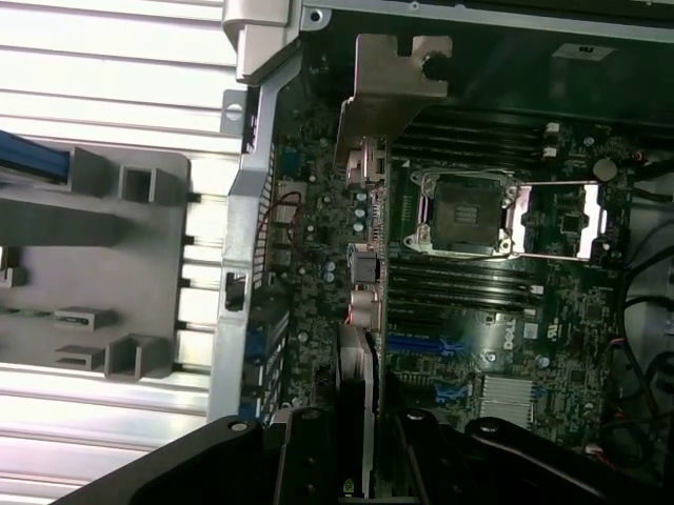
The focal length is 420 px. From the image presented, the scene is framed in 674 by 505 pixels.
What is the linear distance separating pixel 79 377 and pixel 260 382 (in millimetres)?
241

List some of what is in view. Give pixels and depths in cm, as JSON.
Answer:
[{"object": "gpu", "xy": [363, 263], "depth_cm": 14.5}, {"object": "motherboard", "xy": [548, 347], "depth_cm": 36.0}]

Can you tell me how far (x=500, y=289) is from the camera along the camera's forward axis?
1.167 ft

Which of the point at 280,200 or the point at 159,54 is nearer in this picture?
the point at 280,200

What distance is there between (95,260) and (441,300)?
31.6 cm

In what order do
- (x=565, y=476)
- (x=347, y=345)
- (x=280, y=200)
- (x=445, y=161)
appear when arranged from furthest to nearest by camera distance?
(x=445, y=161) → (x=280, y=200) → (x=347, y=345) → (x=565, y=476)

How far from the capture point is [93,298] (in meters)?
0.381

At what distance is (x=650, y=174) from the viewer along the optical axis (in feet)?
1.195

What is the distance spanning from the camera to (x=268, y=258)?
1.094 ft

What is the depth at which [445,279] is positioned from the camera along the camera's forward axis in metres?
0.358

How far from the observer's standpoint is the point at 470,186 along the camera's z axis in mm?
355

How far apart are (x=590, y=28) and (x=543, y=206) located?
17.2cm

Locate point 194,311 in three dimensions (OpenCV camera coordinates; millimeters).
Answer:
(-132, 51, 385)

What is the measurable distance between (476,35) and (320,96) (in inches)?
6.39

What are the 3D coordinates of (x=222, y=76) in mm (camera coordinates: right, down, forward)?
(-104, -166, 378)

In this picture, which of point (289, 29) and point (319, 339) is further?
point (319, 339)

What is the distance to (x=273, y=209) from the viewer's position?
332 millimetres

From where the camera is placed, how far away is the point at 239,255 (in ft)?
0.695
